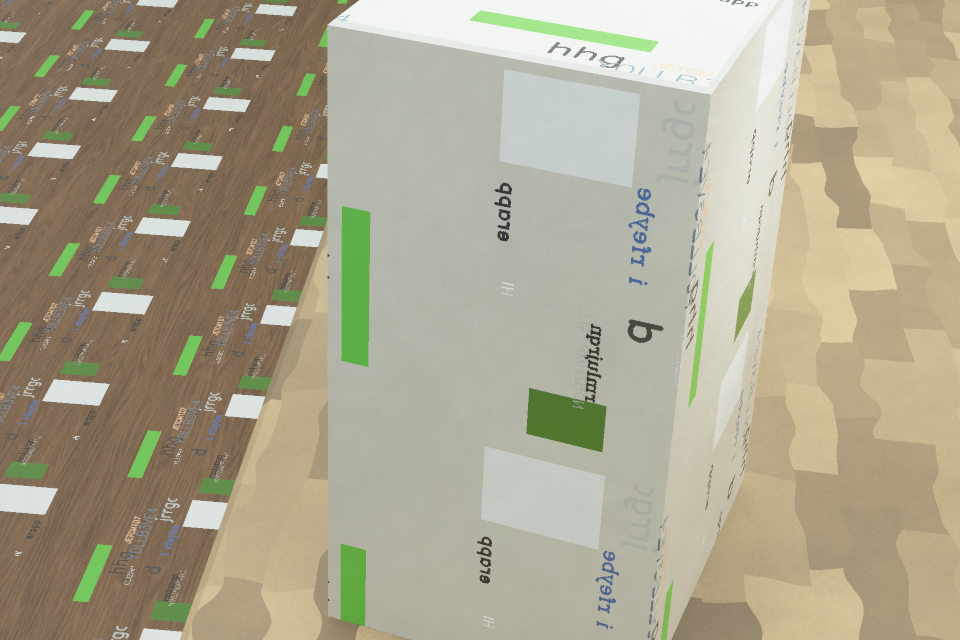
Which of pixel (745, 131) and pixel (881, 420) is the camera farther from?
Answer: pixel (881, 420)
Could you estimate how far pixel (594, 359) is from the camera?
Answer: 301 mm
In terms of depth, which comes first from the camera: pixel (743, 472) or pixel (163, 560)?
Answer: pixel (743, 472)
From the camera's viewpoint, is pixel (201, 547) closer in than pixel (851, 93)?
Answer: no
